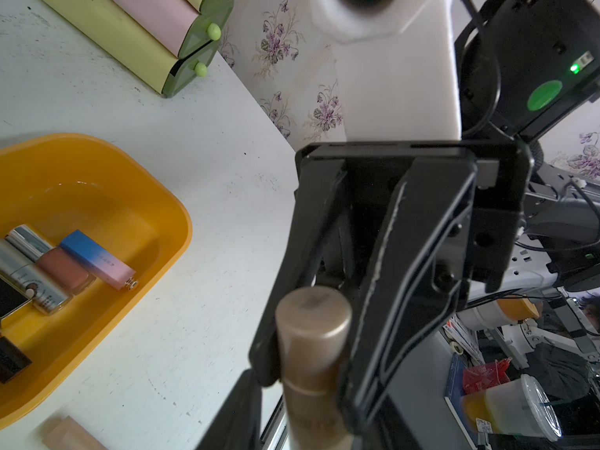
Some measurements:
Advance the TCP 40 cm along its approach direction: would it remain short of the shallow orange-yellow plastic storage box at column 185, row 240? Format: JSON
Answer: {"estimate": false}
How far laterally do the gripper fingers have to travel to be aligned with the shallow orange-yellow plastic storage box at column 185, row 240 (centimetres)? Format: JSON Positive means right.
Answer: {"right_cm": -15.7}
